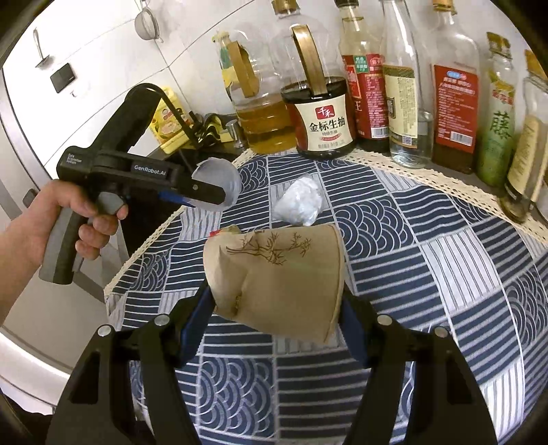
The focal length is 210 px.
The estimated depth of the point at (142, 103) from the camera is 0.14 m.
In camera coordinates, the point at (172, 216) has a depth of 0.34 m.
The depth of the point at (117, 99) exceeds that of the point at (306, 396) by 0.38 m.
The point at (350, 154) lies at roughly 0.29 m from the camera.
In camera coordinates, the point at (295, 76) has a depth of 0.27 m.
Along the camera's viewing axis, the point at (451, 246) is 0.15 m out.
